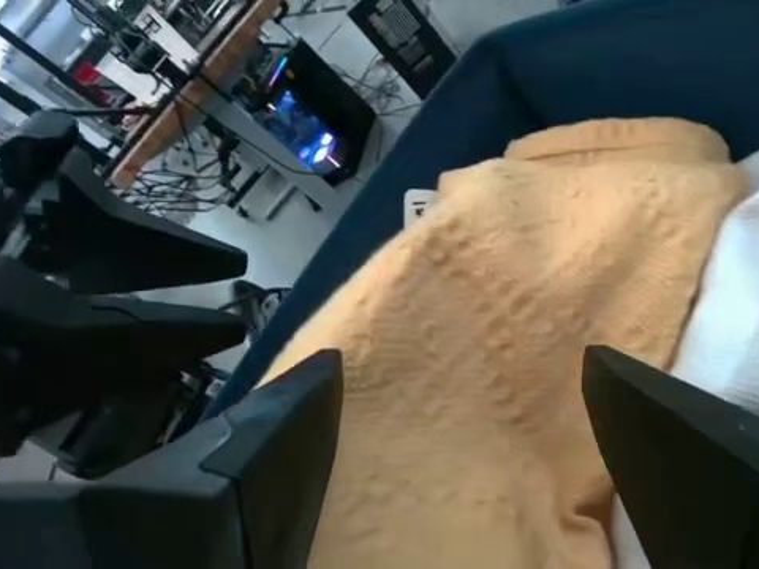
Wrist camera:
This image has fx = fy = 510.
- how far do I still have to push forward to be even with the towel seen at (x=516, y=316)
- 5.3 centimetres.
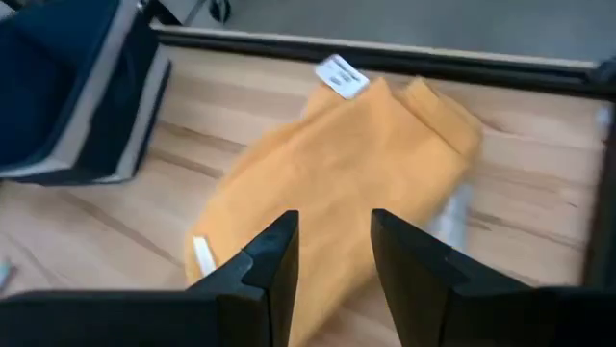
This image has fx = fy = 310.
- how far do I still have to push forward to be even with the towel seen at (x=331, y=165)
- 18.1 centimetres.
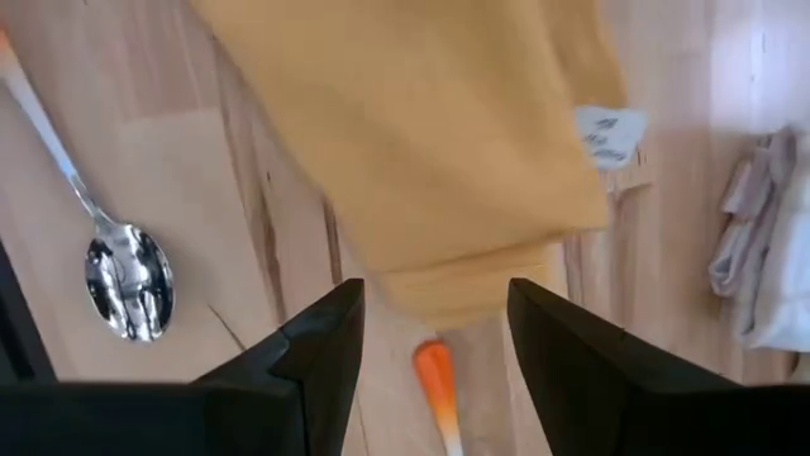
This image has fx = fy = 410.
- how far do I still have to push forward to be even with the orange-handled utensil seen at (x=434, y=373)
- 10.7 centimetres.
